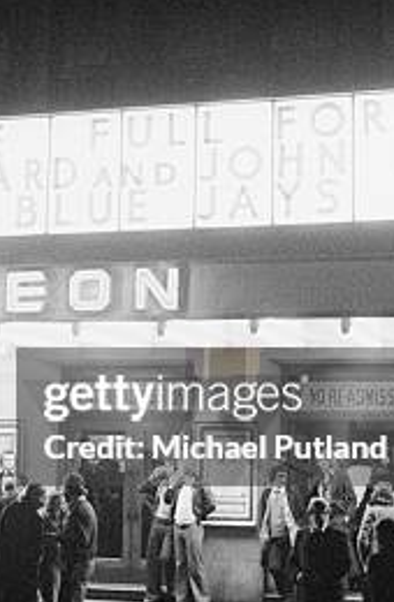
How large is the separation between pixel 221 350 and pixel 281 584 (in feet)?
12.3

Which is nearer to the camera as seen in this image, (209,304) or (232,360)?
(209,304)

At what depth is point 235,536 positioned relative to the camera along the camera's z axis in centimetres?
2009

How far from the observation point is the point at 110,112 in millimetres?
18089

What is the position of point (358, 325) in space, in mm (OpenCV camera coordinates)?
(2185, 320, 18495)

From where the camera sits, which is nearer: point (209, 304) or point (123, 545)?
point (209, 304)

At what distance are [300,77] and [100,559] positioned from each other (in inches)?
325

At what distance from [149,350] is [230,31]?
5.43 metres

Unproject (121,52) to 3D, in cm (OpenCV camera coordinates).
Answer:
(-114, -378, 2016)

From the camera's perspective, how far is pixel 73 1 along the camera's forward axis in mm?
20917

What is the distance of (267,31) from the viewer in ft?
64.7

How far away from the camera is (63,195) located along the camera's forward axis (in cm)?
1821

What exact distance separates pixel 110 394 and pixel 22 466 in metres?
1.79

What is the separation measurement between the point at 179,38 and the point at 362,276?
5.44m

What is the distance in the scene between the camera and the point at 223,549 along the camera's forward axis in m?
20.1

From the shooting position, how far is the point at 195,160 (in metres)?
17.8

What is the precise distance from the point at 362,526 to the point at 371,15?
290 inches

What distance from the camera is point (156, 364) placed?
72.0 feet

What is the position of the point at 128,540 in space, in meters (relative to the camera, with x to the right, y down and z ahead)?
(-1.09, 3.77, 21.62)

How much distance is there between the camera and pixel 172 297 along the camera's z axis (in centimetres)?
1708
